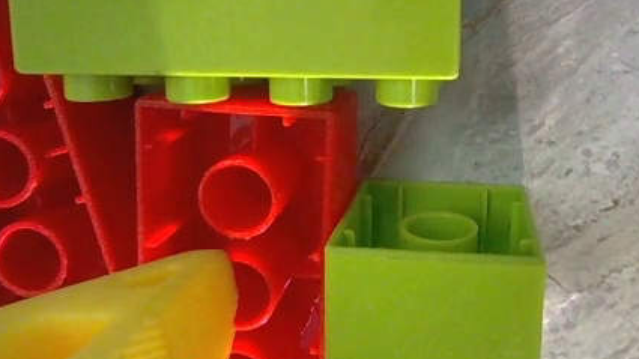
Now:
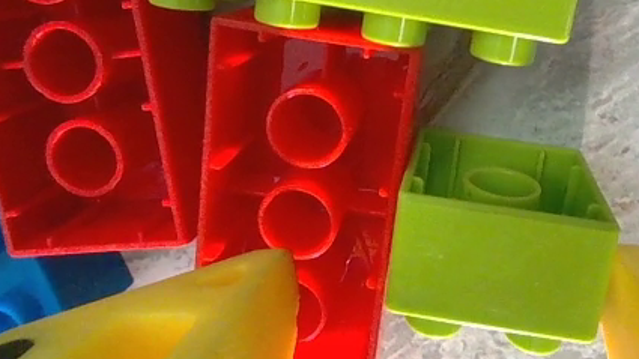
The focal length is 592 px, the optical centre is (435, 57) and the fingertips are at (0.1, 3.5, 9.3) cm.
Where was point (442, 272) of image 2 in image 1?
[377, 324]
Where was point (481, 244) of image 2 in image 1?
[411, 290]
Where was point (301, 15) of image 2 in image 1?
[210, 90]
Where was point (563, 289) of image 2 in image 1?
[499, 329]
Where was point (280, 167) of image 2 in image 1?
[219, 241]
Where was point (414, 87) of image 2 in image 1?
[334, 143]
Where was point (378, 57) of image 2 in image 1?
[301, 118]
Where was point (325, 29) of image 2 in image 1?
[237, 99]
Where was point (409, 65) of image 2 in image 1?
[327, 122]
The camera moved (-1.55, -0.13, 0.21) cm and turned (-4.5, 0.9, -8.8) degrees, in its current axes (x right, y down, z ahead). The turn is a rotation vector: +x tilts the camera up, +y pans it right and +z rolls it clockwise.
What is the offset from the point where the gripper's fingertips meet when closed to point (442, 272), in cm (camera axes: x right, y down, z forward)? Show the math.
Match in image 1: (377, 324)
Lens distortion: small
With the camera's turn undone = (377, 324) rotated by (4.5, -0.9, 8.8) degrees = (334, 258)
Shift in x = 334 - 442 = -108 px
Pixels from centre = 334 - 435 = -101 px
Depth = (focal length * move right - pixels from centre * move ahead) / shift = (592 * (-1.55) - (-101) * 0.21) / (-108) = (-917.6 - (-21.21)) / (-108) = -896.39 / (-108) = 8.3 cm
Right of the camera = (x - centre x) * depth / focal length = (442 - 435) * 8.3 / 592 = 0.1 cm
Down from the camera = (y - centre y) * depth / focal length = (272 - 57) * 8.3 / 592 = 3.0 cm
From the fingertips = (right, down, depth) - fingertips = (0.1, 3.0, 8.3) - (0.1, 3.5, 9.3) = (0.0, -0.5, -1.0) cm
Between the fingers? yes
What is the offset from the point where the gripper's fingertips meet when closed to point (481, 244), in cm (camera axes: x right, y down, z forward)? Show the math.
Match in image 1: (411, 290)
Lens distortion: small
With the camera's turn undone = (411, 290) rotated by (4.5, -0.9, 8.8) degrees = (372, 231)
Shift in x = 372 - 481 = -109 px
Pixels from centre = 372 - 435 = -63 px
Depth = (focal length * move right - pixels from centre * move ahead) / shift = (592 * (-1.55) - (-63) * 0.21) / (-109) = (-917.6 - (-13.23)) / (-109) = -904.37 / (-109) = 8.3 cm
Right of the camera = (x - centre x) * depth / focal length = (481 - 435) * 8.3 / 592 = 0.6 cm
Down from the camera = (y - centre y) * depth / focal length = (244 - 57) * 8.3 / 592 = 2.6 cm
From the fingertips = (right, down, depth) - fingertips = (0.6, 2.6, 8.3) - (0.1, 3.5, 9.3) = (0.5, -0.9, -1.0) cm
Between the fingers? maybe
